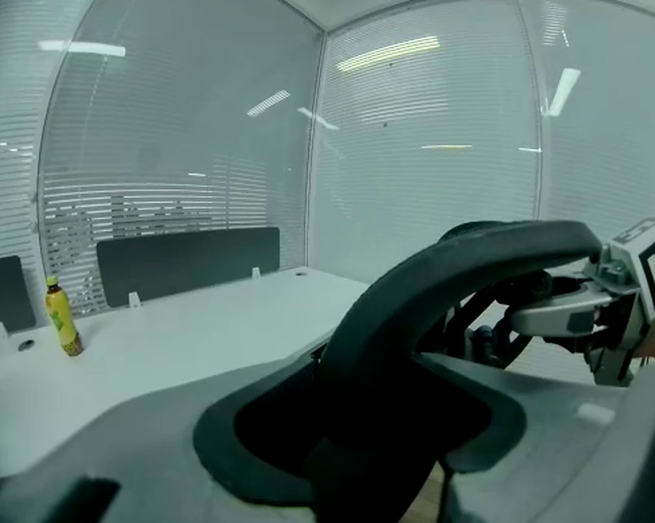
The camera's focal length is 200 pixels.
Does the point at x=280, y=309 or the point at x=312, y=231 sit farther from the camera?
the point at x=312, y=231
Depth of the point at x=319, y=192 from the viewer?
118.3cm
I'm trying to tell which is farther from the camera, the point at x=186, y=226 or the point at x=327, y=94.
the point at x=327, y=94
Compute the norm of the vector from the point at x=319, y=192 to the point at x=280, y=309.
74.2cm
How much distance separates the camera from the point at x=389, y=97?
81.2cm
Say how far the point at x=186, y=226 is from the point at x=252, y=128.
55.9cm
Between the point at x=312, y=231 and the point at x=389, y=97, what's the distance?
86.9cm
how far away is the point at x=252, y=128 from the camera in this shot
89.2cm
